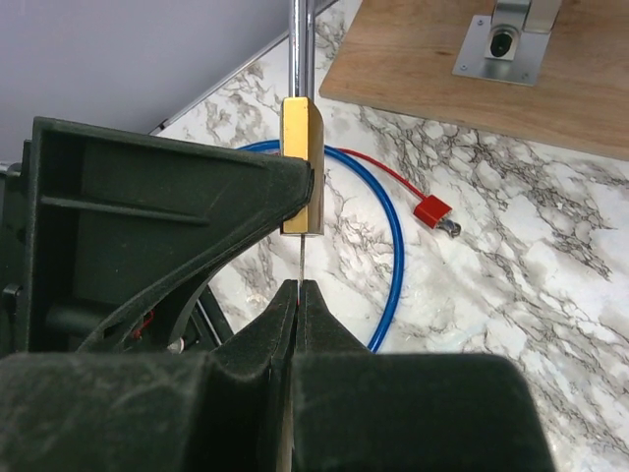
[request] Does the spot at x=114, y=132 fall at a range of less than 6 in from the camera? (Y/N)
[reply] Y.
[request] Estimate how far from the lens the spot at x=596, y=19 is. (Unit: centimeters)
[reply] 47.5 cm.
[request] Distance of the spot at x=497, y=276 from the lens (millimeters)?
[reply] 424 mm.
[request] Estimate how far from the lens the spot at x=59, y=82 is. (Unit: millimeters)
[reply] 533 mm.
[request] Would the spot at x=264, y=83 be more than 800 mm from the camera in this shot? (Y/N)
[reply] N.
